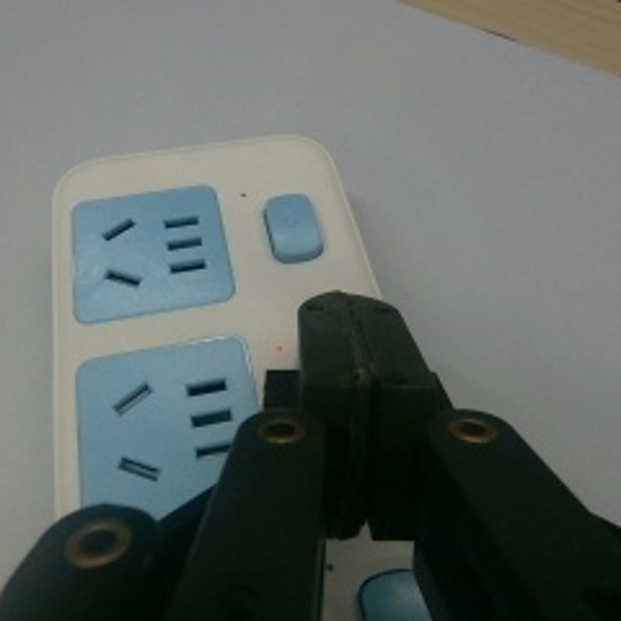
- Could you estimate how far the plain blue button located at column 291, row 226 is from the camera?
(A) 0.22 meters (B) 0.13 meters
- B
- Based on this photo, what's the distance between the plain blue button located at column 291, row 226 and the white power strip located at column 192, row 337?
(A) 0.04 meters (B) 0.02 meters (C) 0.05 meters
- A
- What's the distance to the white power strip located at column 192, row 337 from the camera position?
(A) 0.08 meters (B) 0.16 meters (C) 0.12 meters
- C
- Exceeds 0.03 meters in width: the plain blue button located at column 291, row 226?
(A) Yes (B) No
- B
